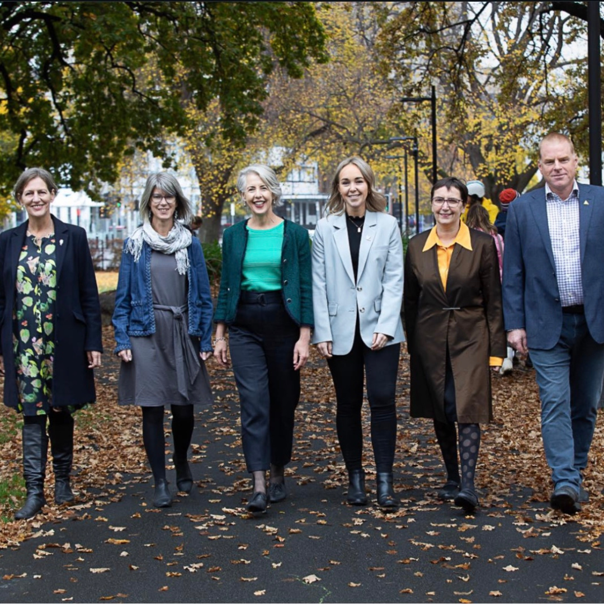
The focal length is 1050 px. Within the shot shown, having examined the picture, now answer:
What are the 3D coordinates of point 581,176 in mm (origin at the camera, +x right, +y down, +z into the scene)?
(11163, -5017, 42062)

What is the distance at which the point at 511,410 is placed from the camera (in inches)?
415

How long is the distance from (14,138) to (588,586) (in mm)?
38646

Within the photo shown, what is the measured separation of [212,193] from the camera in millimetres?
39406

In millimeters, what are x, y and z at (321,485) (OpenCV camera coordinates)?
(138, 1276, 7309)

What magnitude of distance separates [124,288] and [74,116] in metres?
14.1

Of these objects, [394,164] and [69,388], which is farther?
[394,164]

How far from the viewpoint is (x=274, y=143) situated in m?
38.8

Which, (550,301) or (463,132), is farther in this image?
(463,132)

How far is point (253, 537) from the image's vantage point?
5.84 m

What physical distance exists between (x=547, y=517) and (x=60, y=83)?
1559 centimetres

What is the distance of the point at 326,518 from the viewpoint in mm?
6250

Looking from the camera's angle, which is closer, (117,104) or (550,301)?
(550,301)

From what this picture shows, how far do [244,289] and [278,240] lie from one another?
377 millimetres

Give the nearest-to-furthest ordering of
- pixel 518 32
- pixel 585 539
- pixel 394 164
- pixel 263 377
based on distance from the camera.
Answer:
1. pixel 585 539
2. pixel 263 377
3. pixel 518 32
4. pixel 394 164

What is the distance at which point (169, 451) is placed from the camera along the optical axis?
9.11 metres

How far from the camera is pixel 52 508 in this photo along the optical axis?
6.68 m

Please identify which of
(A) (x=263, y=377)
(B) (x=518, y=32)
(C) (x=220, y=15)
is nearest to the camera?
(A) (x=263, y=377)

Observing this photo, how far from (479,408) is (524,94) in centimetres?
2682

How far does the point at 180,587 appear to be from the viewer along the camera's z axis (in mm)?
4949

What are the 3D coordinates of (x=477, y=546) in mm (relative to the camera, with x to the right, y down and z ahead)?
(917, 1279, 5504)

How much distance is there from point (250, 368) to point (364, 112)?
32.3 m

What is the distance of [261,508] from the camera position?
6.32 m
